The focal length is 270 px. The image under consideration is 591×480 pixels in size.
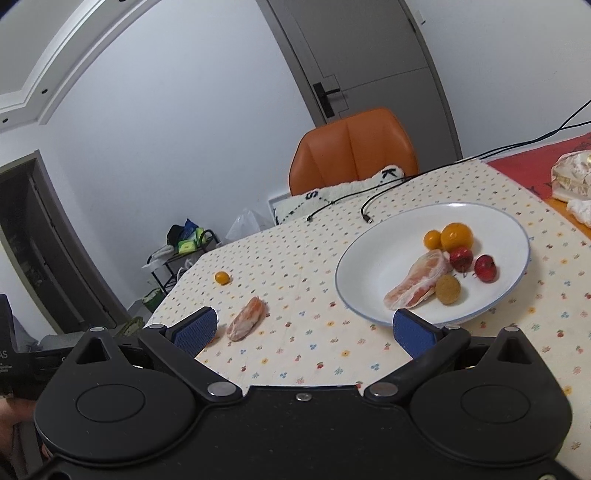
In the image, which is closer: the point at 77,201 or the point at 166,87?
the point at 166,87

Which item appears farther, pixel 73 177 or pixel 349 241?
pixel 73 177

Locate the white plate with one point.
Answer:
[369, 258]

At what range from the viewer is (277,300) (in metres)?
0.364

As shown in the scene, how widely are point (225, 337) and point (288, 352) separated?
4.24 inches

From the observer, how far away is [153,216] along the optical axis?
204.8cm

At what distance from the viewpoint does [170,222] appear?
2.053 metres

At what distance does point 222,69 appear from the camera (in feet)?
4.936

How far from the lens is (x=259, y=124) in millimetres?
1669

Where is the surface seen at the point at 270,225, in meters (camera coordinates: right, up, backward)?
(-0.224, 0.121, -1.847)

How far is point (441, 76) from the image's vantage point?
4.357ft

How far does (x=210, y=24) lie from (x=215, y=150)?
941 mm

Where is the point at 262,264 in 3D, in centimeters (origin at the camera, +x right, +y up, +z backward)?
(-7.5, -3.7, -48.9)

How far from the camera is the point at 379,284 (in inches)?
11.66

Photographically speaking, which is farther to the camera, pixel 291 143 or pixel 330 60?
pixel 291 143

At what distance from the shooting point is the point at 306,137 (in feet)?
3.256

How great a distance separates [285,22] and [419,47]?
86.1 centimetres

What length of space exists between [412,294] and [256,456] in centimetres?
22.9
